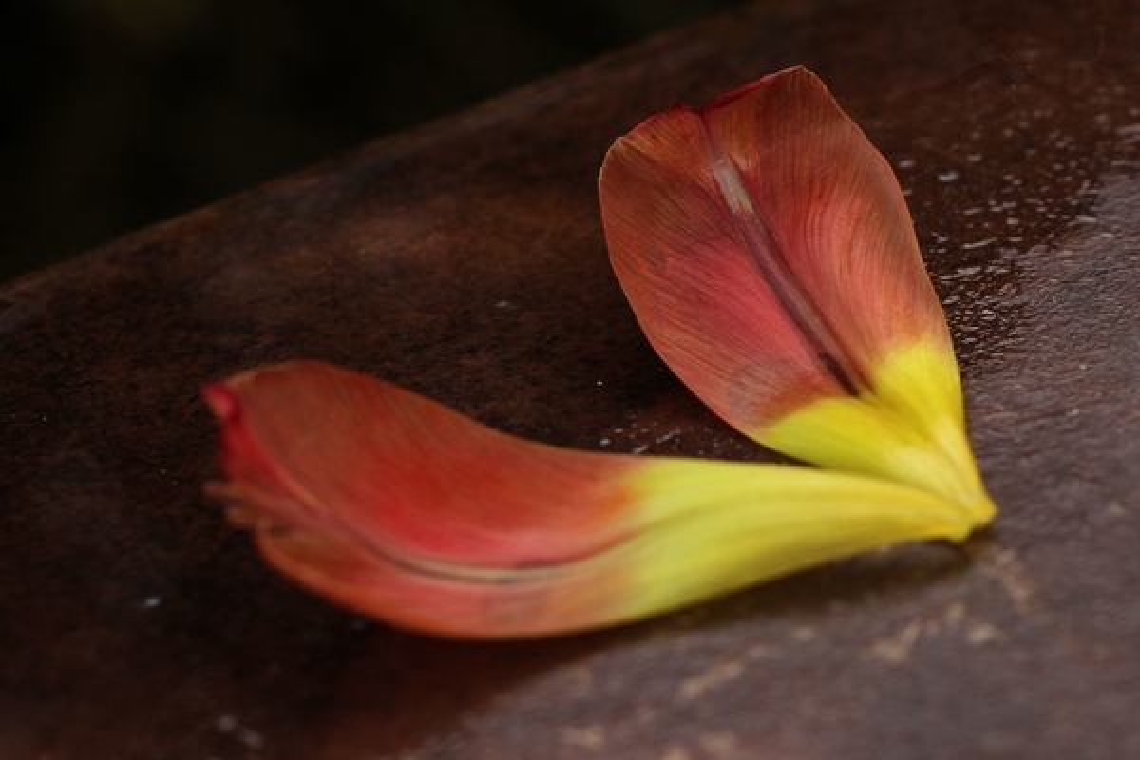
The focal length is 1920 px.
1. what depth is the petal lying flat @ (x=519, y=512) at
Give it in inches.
7 inches.
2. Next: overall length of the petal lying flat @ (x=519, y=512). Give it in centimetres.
6 centimetres.
